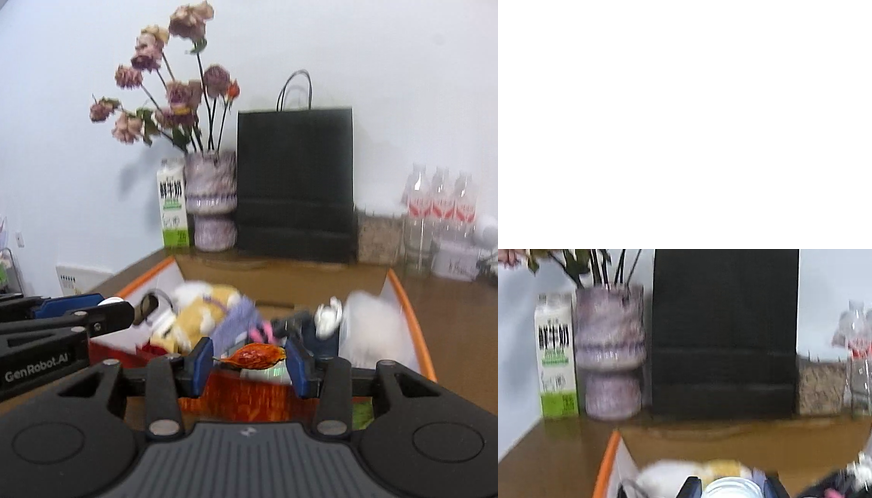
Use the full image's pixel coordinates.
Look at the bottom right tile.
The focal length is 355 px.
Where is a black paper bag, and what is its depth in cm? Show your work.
Pixel: (725, 329)
Edges: (652, 303), (796, 306)
Apparent span = √((796 − 652)² + (306 − 303)²) = 144 px
Physical span ≈ 24.5 cm
Depth = focal length × physical span / apparent span = 355 × 24.5 / 144 = 60.4 cm
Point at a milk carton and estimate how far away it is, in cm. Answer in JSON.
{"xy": [557, 357], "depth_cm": 58.2}
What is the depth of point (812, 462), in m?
0.436
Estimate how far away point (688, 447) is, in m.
0.398
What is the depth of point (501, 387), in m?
0.672
